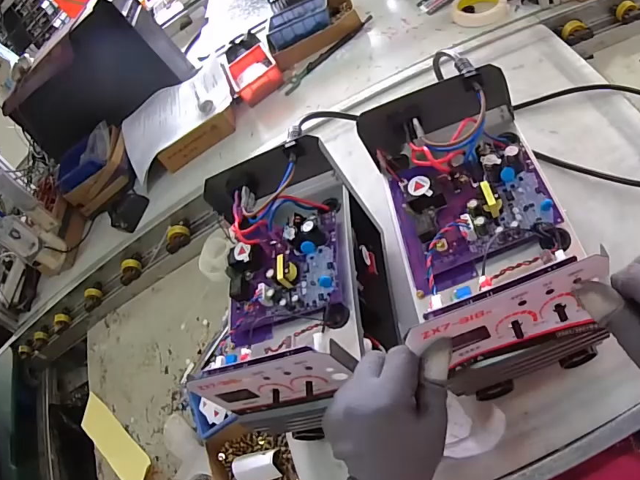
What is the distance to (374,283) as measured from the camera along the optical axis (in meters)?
0.505

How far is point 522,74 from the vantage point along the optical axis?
0.625 m

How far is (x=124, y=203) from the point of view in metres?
0.882

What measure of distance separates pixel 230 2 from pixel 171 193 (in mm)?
841

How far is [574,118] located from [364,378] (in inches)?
18.51

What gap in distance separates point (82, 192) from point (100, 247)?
0.133 metres

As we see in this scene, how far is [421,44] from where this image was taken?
0.761 metres

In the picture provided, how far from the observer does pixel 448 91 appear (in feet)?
1.304

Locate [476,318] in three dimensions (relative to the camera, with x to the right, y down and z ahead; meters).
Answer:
(0.102, 0.053, 0.284)

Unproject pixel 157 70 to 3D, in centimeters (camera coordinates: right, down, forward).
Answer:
(-40.0, -36.8, 94.5)

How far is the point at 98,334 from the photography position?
0.910 metres

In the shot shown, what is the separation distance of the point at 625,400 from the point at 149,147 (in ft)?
3.023

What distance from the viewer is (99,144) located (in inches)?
37.01

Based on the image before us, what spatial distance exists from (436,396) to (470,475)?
180mm

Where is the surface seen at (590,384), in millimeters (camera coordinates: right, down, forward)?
(258, 151, 372)

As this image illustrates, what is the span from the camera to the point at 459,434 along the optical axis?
342 millimetres

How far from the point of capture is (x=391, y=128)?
0.414 metres
